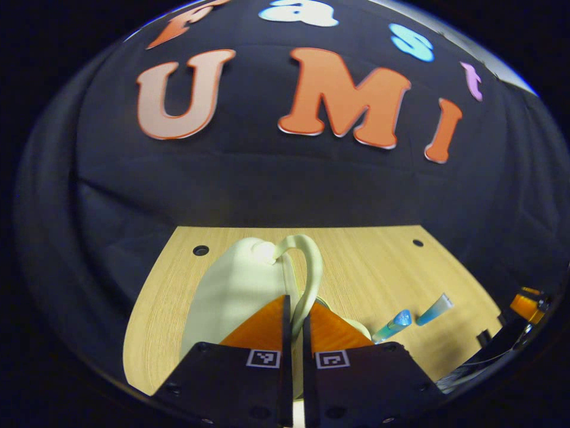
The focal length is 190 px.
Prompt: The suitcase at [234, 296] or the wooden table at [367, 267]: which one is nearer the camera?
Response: suitcase

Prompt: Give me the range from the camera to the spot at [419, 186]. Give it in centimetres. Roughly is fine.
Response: 63

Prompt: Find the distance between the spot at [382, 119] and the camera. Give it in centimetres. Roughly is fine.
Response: 45

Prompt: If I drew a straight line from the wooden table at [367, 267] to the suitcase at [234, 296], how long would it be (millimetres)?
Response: 542

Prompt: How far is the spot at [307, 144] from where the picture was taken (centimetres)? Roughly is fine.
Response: 52

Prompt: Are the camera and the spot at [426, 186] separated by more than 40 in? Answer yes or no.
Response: no

